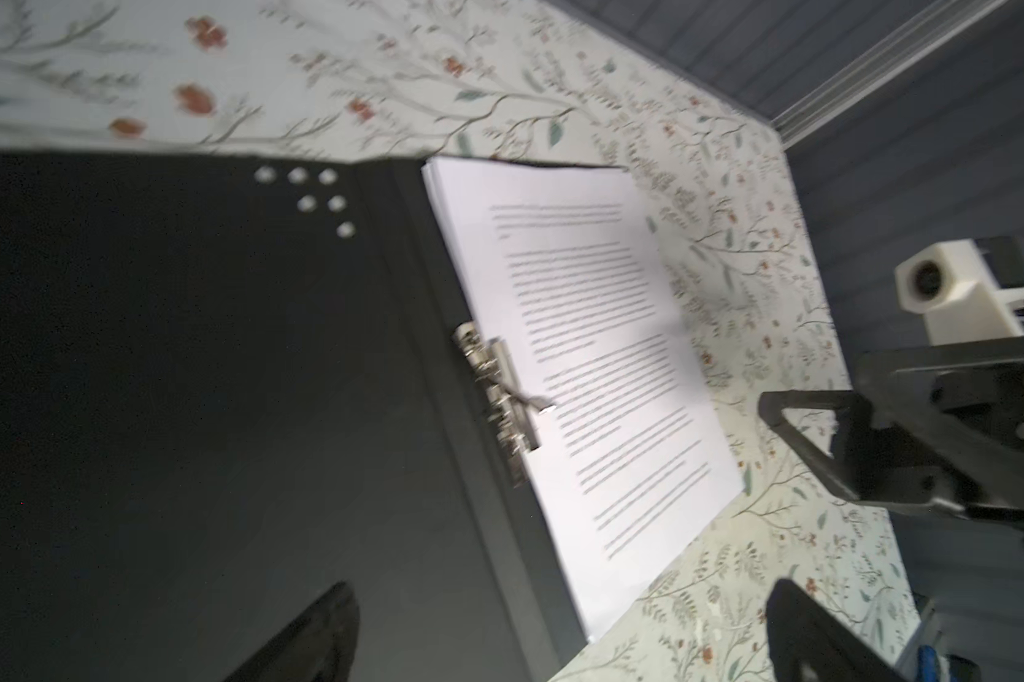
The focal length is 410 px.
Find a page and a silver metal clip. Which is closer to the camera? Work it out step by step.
Page: pixel (550, 241), depth ≈ 32.5 cm
Silver metal clip: pixel (489, 359), depth ≈ 26.5 cm
Depths: 26.5 < 32.5
Answer: silver metal clip
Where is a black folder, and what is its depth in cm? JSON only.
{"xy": [235, 440], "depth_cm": 18.4}
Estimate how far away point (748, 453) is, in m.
0.42
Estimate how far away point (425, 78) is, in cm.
29.1
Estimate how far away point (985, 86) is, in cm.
53.1
